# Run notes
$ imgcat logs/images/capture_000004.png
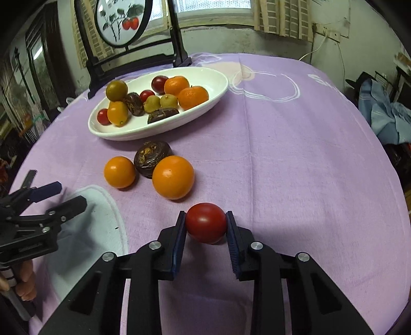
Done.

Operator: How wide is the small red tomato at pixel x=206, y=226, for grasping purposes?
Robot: 29 mm
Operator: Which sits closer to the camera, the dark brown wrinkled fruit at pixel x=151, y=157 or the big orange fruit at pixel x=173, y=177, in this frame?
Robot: the big orange fruit
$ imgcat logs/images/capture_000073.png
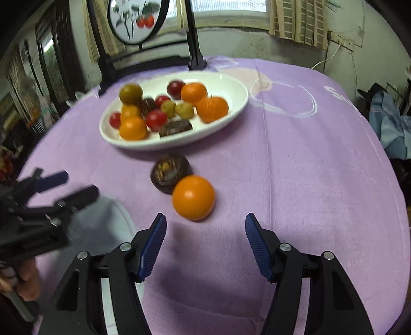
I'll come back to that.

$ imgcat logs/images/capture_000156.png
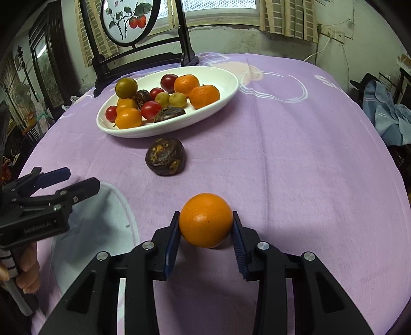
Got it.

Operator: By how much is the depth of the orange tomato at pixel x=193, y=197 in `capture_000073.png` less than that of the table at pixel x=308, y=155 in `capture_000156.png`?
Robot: 28 mm
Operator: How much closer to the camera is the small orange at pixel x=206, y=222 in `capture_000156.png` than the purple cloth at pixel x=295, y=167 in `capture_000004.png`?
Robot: 51 mm
